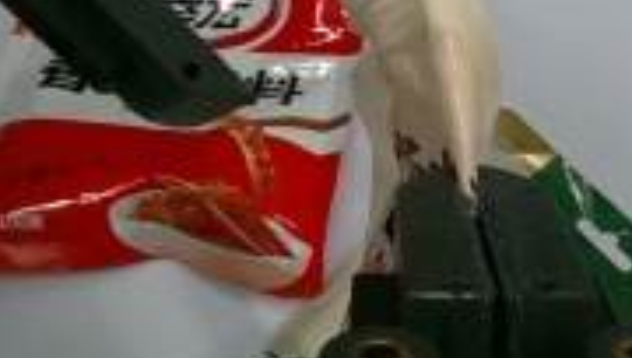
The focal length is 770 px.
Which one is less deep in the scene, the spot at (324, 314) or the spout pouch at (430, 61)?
The spout pouch at (430, 61), it seems.
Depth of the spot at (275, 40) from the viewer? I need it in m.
It's about 0.347 metres away.
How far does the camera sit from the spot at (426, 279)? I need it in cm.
7.9 centimetres.
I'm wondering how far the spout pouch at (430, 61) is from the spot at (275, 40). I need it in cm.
My estimate is 24.1 centimetres.
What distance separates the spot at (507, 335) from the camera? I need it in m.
Maybe 0.076 metres.
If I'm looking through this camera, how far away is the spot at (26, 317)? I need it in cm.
27.8 centimetres or so.
